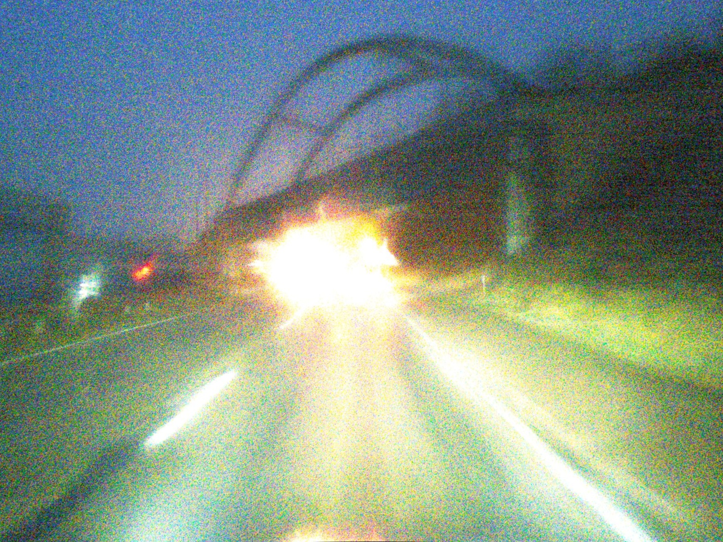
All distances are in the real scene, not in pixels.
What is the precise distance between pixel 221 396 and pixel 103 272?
9401 millimetres

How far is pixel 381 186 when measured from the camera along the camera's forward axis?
4550cm

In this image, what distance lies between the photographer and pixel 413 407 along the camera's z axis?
818 cm

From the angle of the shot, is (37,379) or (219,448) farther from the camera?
(37,379)

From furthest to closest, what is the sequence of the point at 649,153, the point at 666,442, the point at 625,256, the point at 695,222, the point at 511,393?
the point at 649,153 > the point at 625,256 > the point at 695,222 > the point at 511,393 > the point at 666,442

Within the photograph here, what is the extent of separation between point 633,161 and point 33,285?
52.8m

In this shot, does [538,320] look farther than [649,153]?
No

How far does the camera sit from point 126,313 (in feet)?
67.5

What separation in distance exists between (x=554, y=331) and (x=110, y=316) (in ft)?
35.8

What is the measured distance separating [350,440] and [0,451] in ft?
9.83

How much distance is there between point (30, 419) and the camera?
7.36 metres

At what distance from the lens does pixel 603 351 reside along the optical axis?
12.5 metres

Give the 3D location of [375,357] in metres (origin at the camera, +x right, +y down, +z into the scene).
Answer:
(0.24, 1.44, 12.84)

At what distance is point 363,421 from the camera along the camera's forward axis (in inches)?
291

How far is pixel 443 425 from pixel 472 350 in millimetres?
5929

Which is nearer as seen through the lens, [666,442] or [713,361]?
[666,442]

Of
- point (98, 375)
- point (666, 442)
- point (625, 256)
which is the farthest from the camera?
point (625, 256)

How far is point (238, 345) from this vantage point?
48.5ft

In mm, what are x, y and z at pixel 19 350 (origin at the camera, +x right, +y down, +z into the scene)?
(-5967, 1326, 12807)

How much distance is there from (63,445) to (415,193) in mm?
44512

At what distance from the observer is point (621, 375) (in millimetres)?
9208

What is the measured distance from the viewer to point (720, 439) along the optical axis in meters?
6.00

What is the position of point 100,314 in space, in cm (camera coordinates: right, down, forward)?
(-658, 104, 1849)
